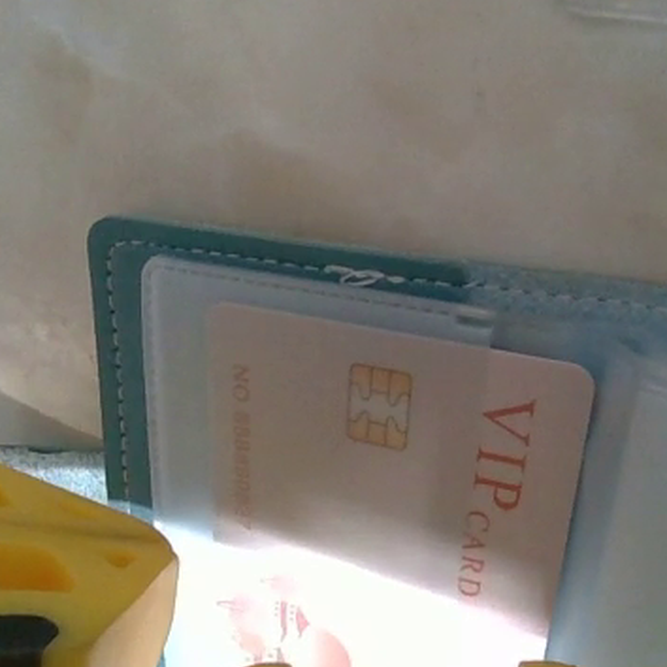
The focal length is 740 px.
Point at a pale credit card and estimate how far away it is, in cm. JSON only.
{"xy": [411, 456], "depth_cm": 9.9}
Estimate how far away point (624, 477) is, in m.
0.091
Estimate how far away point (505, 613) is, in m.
0.103
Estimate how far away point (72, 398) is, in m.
0.128
